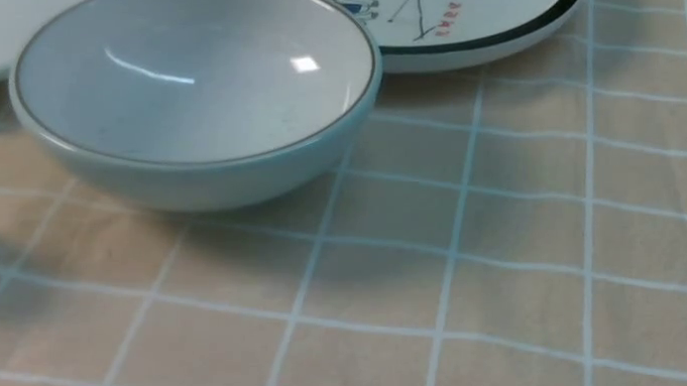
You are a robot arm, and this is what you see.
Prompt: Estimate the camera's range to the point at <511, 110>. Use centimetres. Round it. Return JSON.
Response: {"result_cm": 40}

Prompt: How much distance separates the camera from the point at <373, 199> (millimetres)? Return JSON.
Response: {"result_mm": 352}

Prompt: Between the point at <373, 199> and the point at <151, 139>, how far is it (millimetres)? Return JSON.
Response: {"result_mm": 93}

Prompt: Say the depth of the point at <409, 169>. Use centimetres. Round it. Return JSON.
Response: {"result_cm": 37}

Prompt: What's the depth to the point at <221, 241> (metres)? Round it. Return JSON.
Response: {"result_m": 0.33}

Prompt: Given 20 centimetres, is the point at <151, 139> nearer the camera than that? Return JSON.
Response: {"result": false}

